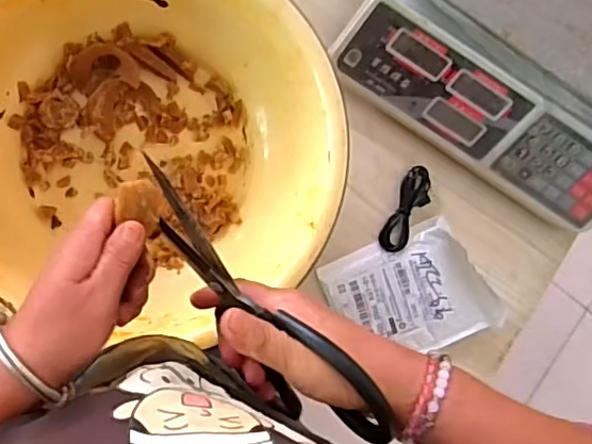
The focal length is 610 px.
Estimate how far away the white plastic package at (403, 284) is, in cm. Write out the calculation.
Endpoints: (330, 306), (462, 246)
Real size ≈ 14.8 cm
Apparent size = √((462 − 330)² + (306 − 246)²) = 145 px
Distance from the camera = focal length × real size ÷ apparent size = 610 × 14.8 ÷ 145 = 62.3 cm
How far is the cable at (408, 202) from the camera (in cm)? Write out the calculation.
Endpoints: (425, 167), (388, 253)
Real size ≈ 9.6 cm
Apparent size = √((425 − 388)² + (253 − 167)²) = 94 px
Distance from the camera = focal length × real size ÷ apparent size = 610 × 9.6 ÷ 94 = 62.3 cm
